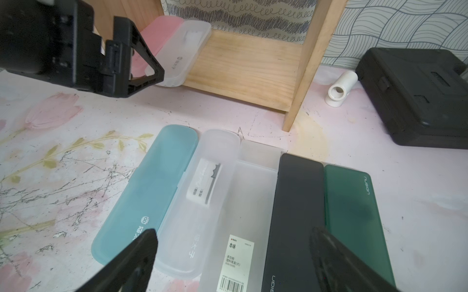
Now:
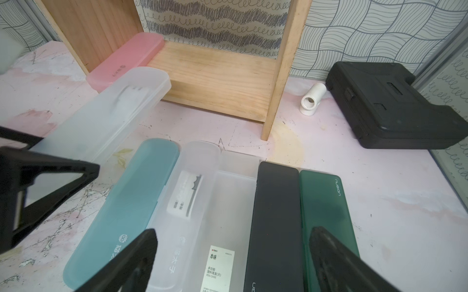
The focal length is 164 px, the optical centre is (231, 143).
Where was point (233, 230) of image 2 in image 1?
[253, 221]
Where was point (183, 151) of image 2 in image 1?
[203, 139]
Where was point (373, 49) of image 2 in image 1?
[416, 33]
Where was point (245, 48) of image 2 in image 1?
[268, 33]
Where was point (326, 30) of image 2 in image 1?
[361, 12]
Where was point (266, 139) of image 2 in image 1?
[288, 130]
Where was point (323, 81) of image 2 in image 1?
[353, 70]
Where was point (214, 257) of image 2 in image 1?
[233, 246]
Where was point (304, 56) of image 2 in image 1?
[332, 41]
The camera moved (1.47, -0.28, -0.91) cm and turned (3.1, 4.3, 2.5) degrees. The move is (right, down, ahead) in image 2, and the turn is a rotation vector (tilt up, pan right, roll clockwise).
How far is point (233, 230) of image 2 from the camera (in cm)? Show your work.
In image 1: (253, 221)
Lens distortion: small, but non-square pixels can throw off triangulation
Estimated depth ≈ 23.2 cm
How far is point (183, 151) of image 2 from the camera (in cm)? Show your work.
In image 1: (203, 139)
Lens distortion: small
Without the rotation = (203, 139) rotated by (-3.1, -4.3, -2.5) degrees = (190, 149)
Shift in x = 190 - 183 = 7 px, too small to triangulate
Estimated depth ≈ 31.4 cm
